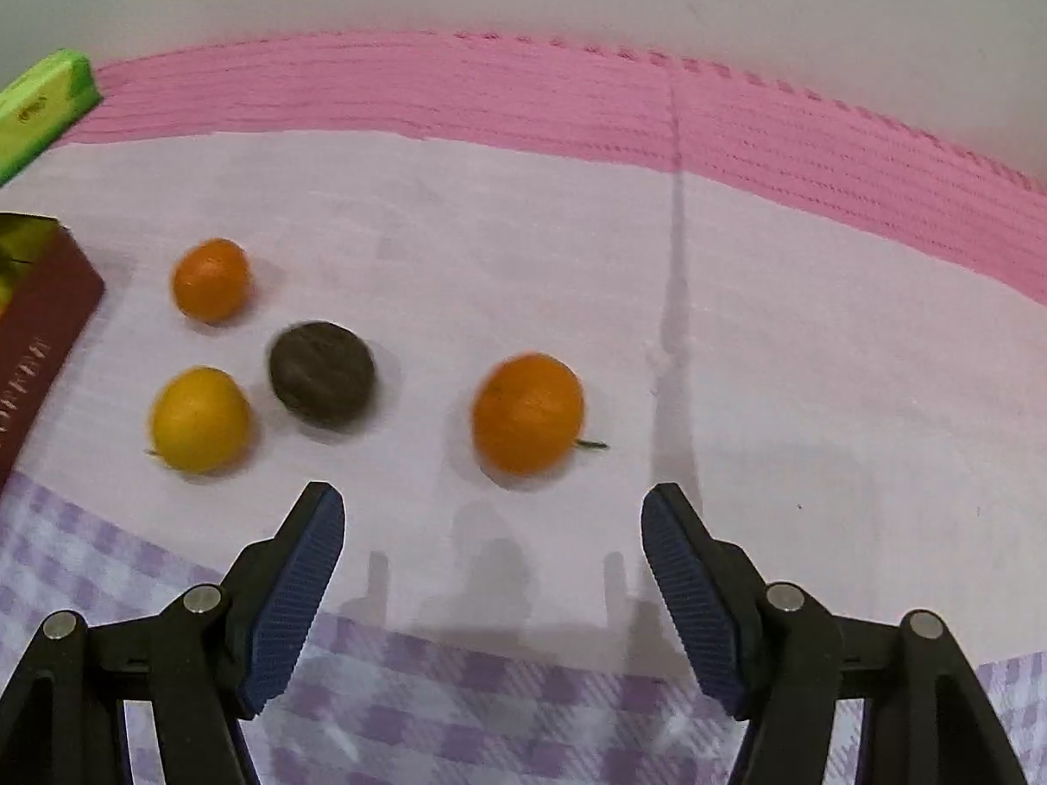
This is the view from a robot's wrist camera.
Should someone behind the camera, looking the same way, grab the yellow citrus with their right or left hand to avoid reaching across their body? left
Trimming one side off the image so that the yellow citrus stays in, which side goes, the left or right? right
